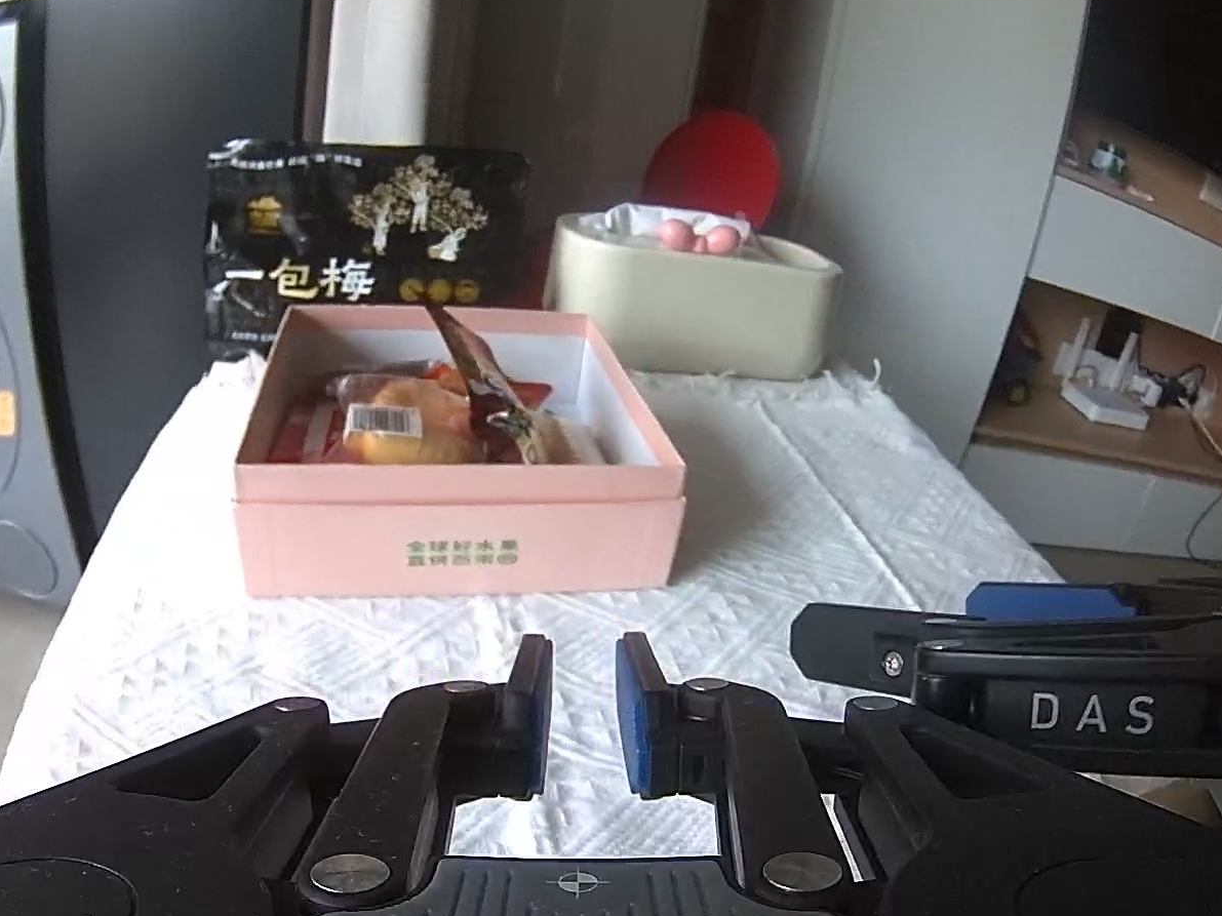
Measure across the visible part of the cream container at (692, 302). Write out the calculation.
Real span: about 23.1 cm
Edges: (548, 280), (827, 320)
Span in pixels = sqrt((827 - 548)^2 + (320 - 280)^2) = 282 px
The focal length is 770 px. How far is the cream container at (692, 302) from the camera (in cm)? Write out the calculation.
Depth = focal length * real span / span in pixels = 770 * 23.1 / 282 = 63.1 cm
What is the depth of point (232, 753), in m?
0.08
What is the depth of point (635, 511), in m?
0.34
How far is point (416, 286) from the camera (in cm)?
54.1
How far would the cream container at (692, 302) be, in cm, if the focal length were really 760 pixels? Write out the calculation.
Depth = focal length * real span / span in pixels = 760 * 23.1 / 282 = 62.3 cm
